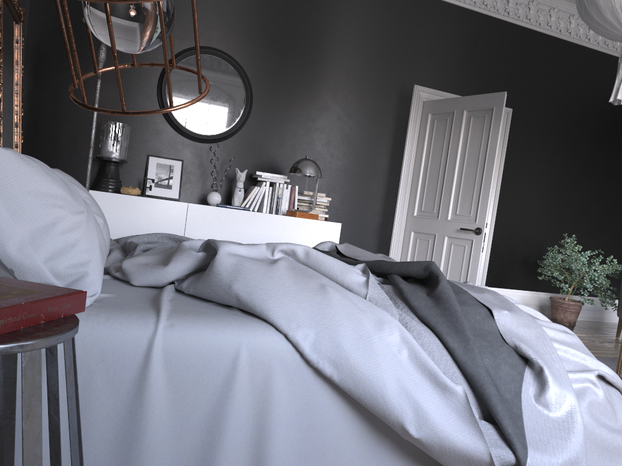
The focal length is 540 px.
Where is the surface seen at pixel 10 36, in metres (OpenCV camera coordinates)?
(-2.11, -1.46, 3.79)

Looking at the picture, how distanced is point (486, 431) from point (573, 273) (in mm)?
5361

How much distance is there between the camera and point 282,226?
16.4 ft

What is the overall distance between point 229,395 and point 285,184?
164 inches

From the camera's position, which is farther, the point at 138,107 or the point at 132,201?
the point at 138,107

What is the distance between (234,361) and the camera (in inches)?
64.1

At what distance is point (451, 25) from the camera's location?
616 cm

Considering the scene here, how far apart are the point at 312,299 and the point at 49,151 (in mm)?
3981

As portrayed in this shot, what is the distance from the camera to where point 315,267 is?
2049 millimetres

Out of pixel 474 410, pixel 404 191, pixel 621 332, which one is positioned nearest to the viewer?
pixel 474 410

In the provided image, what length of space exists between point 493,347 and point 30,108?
178 inches

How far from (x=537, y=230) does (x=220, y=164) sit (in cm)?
416

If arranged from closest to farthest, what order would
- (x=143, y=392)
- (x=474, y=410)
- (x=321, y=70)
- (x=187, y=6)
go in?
(x=143, y=392), (x=474, y=410), (x=187, y=6), (x=321, y=70)

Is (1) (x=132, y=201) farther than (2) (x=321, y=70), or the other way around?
(2) (x=321, y=70)

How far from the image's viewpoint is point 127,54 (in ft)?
16.4

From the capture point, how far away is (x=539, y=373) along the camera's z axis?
1845 millimetres

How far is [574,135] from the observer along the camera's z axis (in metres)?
6.96

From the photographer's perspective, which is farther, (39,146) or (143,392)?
(39,146)

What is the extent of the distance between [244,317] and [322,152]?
422 centimetres

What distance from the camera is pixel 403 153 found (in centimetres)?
611

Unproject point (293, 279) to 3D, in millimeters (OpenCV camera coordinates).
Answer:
(-60, 124, 1878)

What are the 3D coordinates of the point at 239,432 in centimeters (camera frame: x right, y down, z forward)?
(-22, 58, 166)

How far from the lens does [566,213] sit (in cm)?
705
